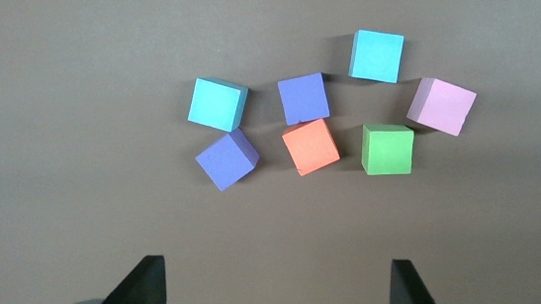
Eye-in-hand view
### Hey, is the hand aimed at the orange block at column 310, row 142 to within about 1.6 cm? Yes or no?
No

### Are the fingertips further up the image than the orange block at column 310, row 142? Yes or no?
No

